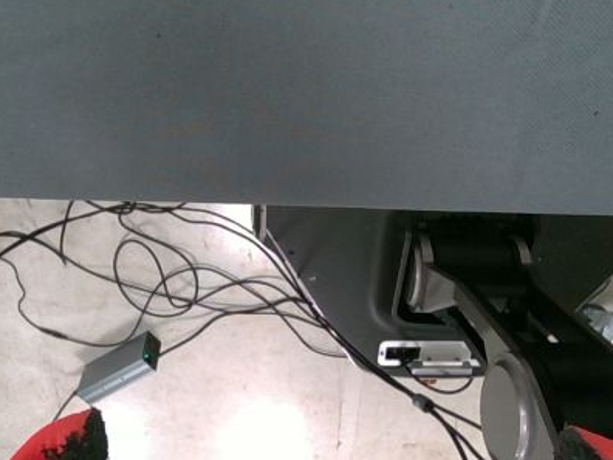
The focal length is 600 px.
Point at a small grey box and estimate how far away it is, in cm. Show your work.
Pixel: (119, 370)
Edge pixels: (78, 390), (160, 344)
Size in the image = √((160 - 78)² + (390 - 344)²) = 94 px
Physical size ≈ 23.0 cm
Distance = focal length × physical size / size in the image = 600 × 23.0 / 94 = 146.8 cm
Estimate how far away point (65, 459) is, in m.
0.082
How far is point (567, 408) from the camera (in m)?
0.514
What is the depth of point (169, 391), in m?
1.574
